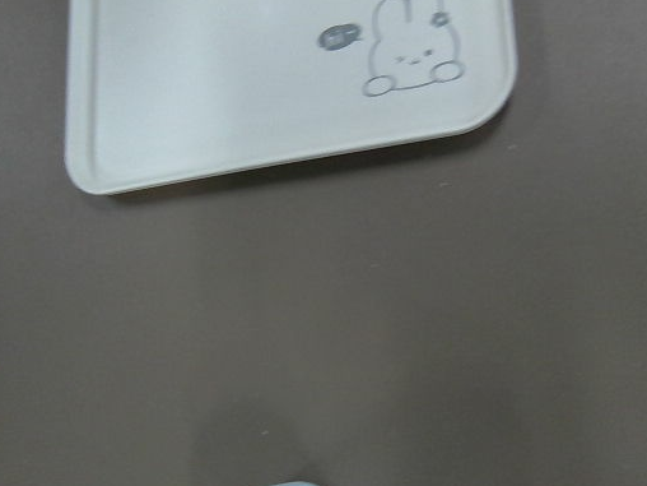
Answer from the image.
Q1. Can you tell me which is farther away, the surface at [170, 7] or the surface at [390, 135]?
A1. In this photo, of the surface at [170, 7] and the surface at [390, 135], the more distant one is the surface at [170, 7].

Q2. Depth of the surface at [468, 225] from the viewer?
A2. From the viewpoint of this photo, the surface at [468, 225] is 326 mm away.

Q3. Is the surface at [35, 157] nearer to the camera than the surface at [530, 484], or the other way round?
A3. From the camera's viewpoint, the closer of the surface at [530, 484] and the surface at [35, 157] is the surface at [530, 484].

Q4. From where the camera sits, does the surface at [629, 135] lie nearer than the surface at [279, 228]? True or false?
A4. true

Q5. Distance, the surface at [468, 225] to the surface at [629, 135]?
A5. The real-world distance between the surface at [468, 225] and the surface at [629, 135] is approximately 95 mm.

